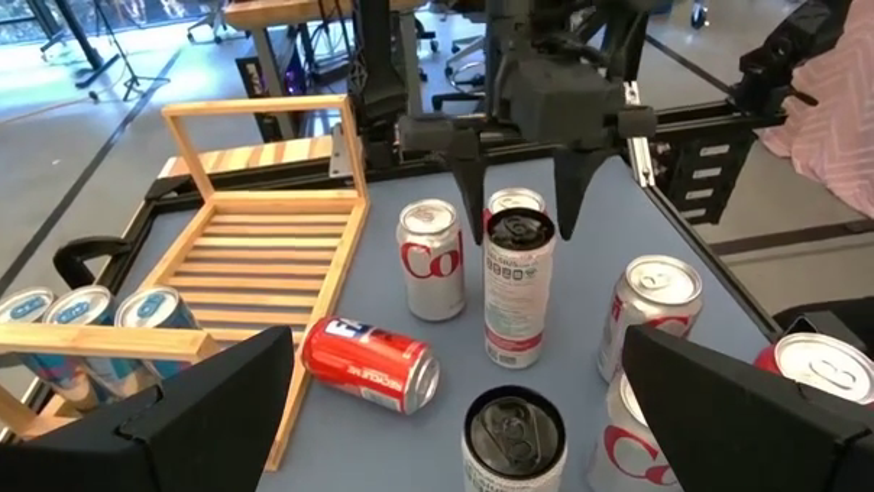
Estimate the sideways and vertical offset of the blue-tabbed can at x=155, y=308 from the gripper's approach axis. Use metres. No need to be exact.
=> 0.21 m to the left, then 0.10 m down
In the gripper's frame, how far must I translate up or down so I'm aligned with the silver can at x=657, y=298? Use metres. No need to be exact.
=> 0.09 m down
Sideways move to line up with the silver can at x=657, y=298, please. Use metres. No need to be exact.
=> 0.17 m to the right
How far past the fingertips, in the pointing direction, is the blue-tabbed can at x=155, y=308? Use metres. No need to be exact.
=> roughly 0.22 m
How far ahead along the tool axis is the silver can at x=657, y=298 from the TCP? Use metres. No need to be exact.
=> roughly 0.23 m
